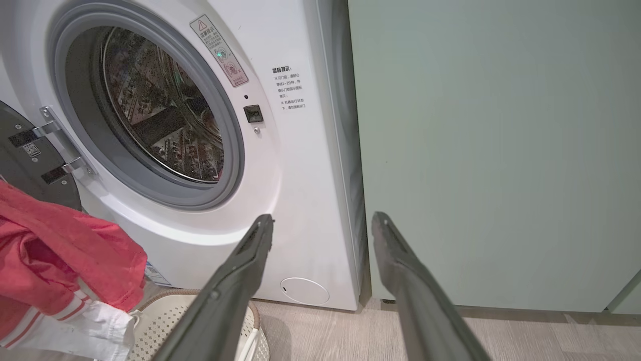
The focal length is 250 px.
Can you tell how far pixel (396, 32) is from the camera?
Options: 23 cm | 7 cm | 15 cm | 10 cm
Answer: 23 cm
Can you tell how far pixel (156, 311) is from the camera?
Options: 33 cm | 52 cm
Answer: 52 cm
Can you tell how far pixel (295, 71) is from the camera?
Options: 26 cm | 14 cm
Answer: 26 cm
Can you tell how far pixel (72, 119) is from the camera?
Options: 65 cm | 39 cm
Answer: 39 cm
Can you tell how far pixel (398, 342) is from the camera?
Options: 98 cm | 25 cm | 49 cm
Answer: 49 cm
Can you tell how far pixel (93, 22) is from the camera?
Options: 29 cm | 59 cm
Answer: 29 cm
